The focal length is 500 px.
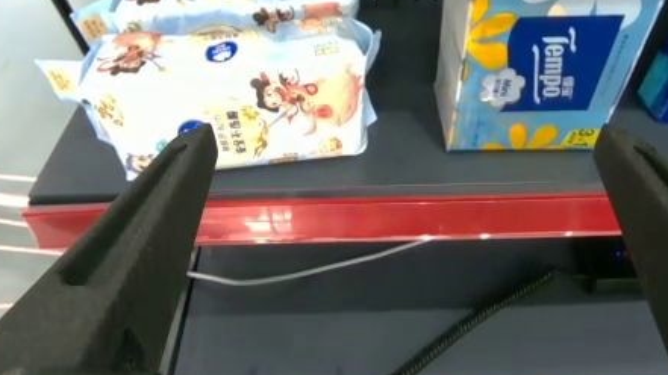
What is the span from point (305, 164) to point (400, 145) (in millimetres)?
86

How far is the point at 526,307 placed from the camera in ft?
2.54

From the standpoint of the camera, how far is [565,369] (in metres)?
0.71

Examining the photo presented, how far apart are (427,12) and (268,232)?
0.33 meters

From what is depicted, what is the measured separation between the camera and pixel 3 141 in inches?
47.57

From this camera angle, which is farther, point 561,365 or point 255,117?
point 561,365

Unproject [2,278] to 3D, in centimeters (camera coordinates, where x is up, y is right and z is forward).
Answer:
(-16.6, -60.4, 97.1)

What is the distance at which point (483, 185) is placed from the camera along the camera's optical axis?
1.349ft

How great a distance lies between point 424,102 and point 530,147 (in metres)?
0.11

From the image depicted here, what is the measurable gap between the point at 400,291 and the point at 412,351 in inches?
3.83

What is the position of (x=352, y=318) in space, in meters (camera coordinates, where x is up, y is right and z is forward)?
(-0.200, 0.031, 0.779)

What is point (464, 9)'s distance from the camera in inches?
13.35

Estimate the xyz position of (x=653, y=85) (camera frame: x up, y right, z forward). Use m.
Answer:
(0.095, 0.300, 0.445)

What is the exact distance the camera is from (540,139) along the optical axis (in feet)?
1.37

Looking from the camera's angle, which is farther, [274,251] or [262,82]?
[274,251]

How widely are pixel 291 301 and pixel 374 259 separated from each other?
0.15 metres

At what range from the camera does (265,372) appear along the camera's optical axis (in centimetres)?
73.7

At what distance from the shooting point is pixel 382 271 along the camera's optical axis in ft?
2.71

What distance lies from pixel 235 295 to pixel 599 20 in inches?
25.90

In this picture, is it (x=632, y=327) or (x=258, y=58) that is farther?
(x=632, y=327)

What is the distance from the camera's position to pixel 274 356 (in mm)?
752
